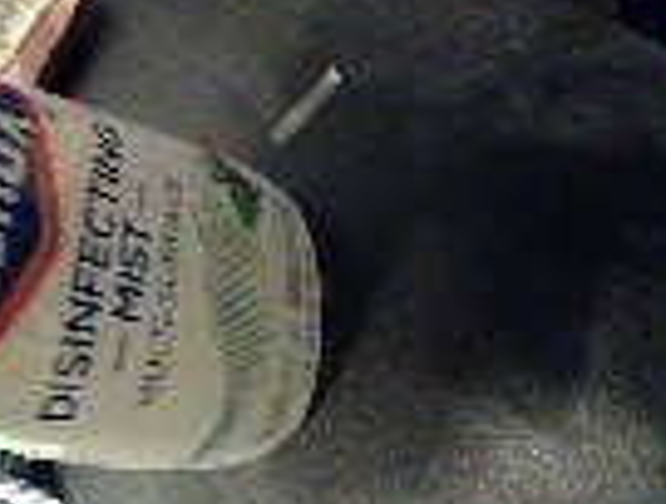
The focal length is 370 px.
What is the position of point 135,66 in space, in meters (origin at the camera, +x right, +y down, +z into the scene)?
(-0.158, -0.145, 0.248)

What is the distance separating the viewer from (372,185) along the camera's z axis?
138 millimetres

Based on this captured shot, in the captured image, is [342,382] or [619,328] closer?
[619,328]

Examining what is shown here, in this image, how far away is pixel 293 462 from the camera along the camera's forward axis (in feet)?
0.41

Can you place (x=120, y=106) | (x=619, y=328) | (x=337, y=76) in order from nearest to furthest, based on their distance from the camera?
1. (x=619, y=328)
2. (x=337, y=76)
3. (x=120, y=106)

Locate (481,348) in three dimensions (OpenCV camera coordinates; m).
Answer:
(0.045, 0.030, 0.109)

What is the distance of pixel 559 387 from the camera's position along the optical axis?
0.318 feet

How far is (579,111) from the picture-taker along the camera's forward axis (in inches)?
4.33

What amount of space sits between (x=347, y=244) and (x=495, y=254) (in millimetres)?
51

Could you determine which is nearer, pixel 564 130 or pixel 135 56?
pixel 564 130

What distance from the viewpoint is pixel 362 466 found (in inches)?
4.50

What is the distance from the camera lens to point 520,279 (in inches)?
4.29

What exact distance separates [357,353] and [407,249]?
3.9 centimetres

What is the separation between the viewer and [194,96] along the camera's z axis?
20.0cm

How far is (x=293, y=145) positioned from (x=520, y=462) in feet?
0.48

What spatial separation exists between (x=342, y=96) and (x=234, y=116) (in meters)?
0.06

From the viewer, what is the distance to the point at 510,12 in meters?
0.13

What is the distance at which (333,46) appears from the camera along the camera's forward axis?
16.4cm

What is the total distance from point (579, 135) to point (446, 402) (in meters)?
0.10

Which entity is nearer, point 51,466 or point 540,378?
point 540,378

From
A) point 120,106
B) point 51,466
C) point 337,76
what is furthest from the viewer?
point 120,106

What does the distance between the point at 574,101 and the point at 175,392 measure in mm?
150

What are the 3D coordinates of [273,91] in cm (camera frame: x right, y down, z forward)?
(-2.9, -8.0, 17.2)
